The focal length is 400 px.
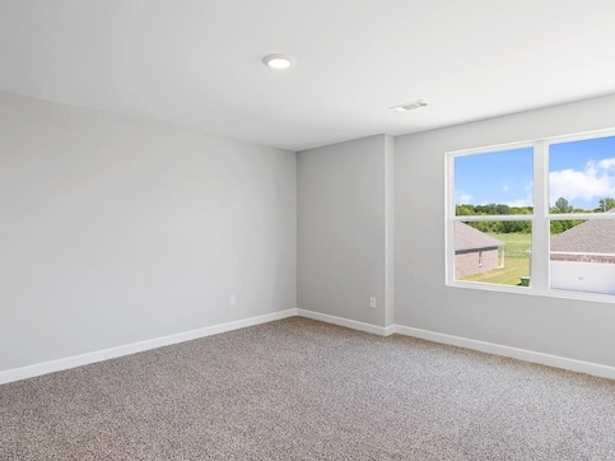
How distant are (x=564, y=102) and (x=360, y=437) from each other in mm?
3208

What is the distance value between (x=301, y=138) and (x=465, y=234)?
84.7 inches

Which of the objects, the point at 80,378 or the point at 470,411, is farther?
the point at 80,378

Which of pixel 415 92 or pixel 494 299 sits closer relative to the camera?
pixel 415 92

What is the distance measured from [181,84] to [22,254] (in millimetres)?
1901

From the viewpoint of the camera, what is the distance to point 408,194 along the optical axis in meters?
4.61

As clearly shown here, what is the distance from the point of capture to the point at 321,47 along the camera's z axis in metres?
2.44

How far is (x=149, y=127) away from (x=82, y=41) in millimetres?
1713

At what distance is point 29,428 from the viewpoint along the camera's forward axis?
2.42m

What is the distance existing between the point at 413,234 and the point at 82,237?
3.39 m

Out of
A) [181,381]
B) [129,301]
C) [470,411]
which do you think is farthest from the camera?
[129,301]

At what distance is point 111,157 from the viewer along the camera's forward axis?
3766mm

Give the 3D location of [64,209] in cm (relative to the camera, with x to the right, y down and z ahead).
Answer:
(-213, -18, 346)

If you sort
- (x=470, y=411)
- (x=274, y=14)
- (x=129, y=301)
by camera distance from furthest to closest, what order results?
1. (x=129, y=301)
2. (x=470, y=411)
3. (x=274, y=14)

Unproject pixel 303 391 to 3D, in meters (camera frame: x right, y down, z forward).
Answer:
(-0.03, 1.22, 3.02)

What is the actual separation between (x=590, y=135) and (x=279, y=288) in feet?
12.2

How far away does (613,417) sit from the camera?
2639 millimetres

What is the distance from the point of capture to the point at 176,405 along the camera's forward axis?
2.76m

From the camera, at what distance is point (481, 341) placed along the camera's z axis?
4.05m

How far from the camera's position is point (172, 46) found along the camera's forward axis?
2.40m

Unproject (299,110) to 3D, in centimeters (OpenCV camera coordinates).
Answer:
(-7, -110, 366)

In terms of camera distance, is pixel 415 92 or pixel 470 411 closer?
pixel 470 411

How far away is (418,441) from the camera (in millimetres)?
2331
